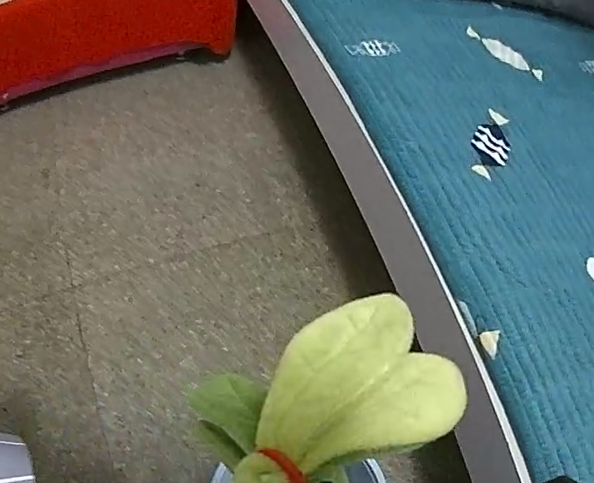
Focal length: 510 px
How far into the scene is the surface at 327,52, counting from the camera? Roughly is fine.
about 33in

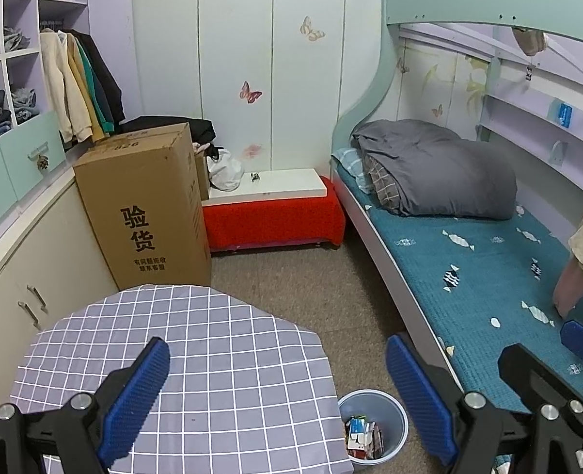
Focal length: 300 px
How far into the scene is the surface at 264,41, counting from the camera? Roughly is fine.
about 54in

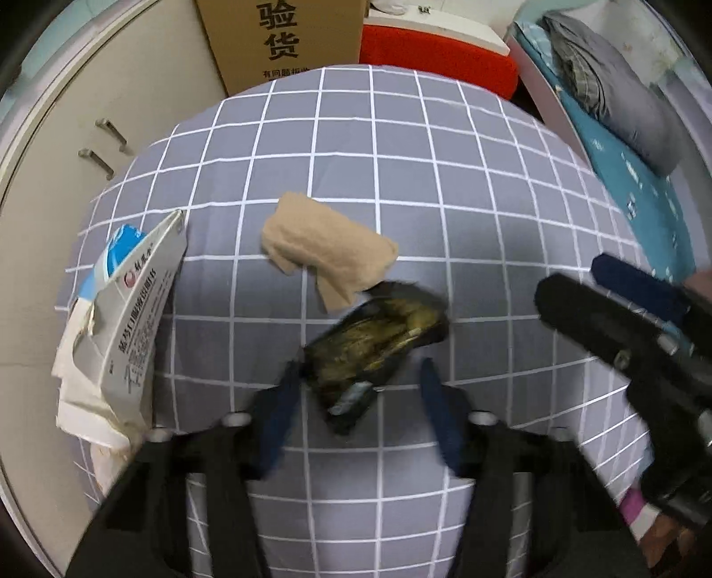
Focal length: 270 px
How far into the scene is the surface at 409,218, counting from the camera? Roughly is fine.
about 6in

